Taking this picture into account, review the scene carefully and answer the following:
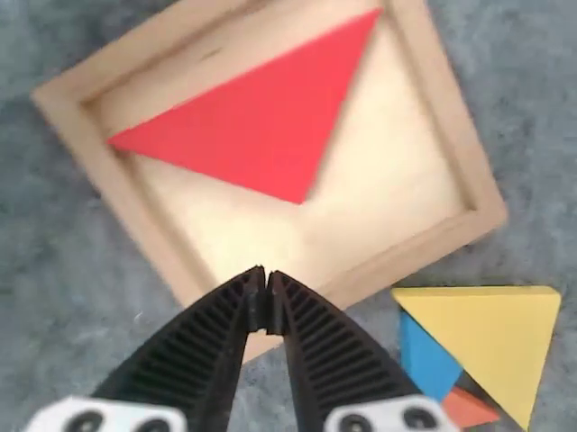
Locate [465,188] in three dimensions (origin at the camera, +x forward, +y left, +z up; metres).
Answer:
(0.162, -0.071, 0.009)

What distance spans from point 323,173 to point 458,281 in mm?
77

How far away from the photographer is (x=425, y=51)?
5.66 inches

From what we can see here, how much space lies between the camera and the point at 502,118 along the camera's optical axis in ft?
0.520

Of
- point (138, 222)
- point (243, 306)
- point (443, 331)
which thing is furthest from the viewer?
point (443, 331)

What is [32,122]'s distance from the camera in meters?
0.147

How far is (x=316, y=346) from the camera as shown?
95 millimetres

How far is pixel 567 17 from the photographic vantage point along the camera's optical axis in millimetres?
151

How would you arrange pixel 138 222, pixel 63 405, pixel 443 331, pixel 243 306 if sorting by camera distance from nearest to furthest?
pixel 63 405 → pixel 243 306 → pixel 138 222 → pixel 443 331

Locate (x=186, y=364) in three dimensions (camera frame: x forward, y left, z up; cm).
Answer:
(8.9, 2.1, -3.3)

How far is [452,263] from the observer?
17.4 cm

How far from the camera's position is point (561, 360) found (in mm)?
193

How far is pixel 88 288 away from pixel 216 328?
90 millimetres

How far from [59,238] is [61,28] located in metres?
0.076

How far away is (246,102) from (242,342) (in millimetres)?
83

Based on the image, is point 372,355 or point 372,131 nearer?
point 372,355

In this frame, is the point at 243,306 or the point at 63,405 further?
the point at 243,306

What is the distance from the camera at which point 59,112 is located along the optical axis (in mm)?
138

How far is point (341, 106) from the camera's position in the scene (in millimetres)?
150

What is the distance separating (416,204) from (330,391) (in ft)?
0.325

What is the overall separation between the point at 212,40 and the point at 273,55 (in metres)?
0.022

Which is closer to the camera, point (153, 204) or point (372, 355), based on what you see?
point (372, 355)

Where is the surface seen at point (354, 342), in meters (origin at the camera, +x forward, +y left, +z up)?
(0.095, -0.016, -0.030)
